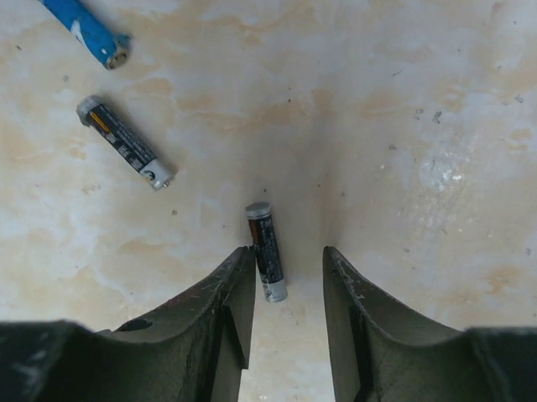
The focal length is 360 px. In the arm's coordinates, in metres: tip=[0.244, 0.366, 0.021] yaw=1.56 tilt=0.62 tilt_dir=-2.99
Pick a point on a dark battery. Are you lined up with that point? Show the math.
Dark battery: pixel (258, 209)
Where the gripper would land if lowered straight down: (288, 248)
Error right in the image ≈ -0.012 m
Error up in the image ≈ 0.018 m
Image right, in the arm's axes = (cos(yaw), sin(yaw)) = (cos(1.56), sin(1.56)) = (0.011, 1.000)
Image up, in the arm's axes = (-sin(yaw), cos(yaw)) = (-1.000, 0.011)
Move = error right × image right + error up × image up = -0.012 × (0.011, 1.000) + 0.018 × (-1.000, 0.011) = (-0.018, -0.012) m
Goal = tip + move = (0.244, 0.366) + (-0.018, -0.012) = (0.226, 0.354) m
Length of the move = √((-0.018)² + (-0.012)²) = 0.022 m
Lined up (within 0.02 m)? 0.022 ≥ 0.02, so no
